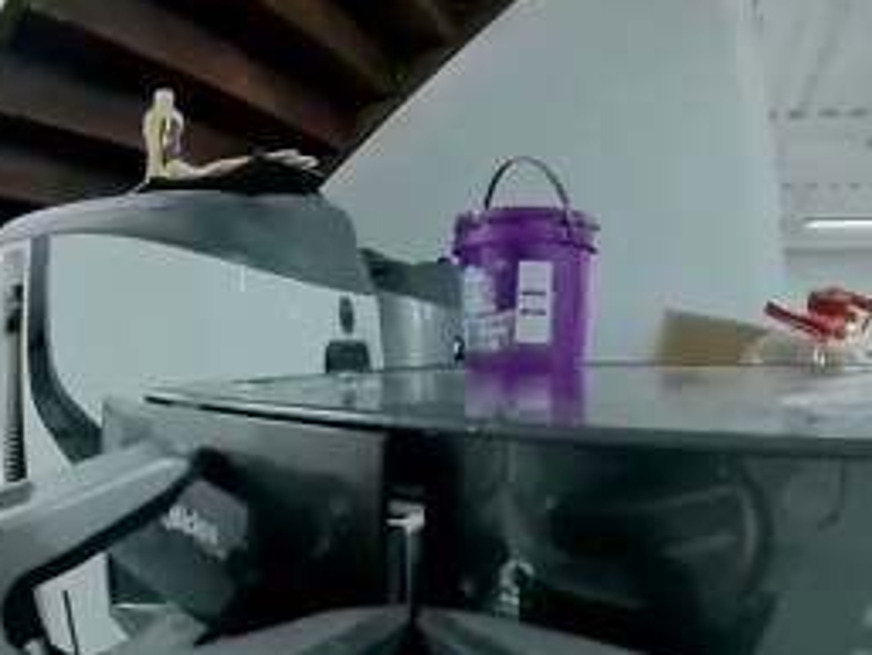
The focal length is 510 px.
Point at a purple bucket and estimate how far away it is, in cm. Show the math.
Position in the image: (527, 256)
Endpoints: (459, 266), (588, 266)
Size in pixels = 588 - 459 = 129 px
Real size ≈ 13.9 cm
Distance = focal length · real size / size in pixels = 510 · 13.9 / 129 = 55.0 cm
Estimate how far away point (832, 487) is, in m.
0.108
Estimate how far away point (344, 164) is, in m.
1.853
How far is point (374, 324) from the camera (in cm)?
82.1
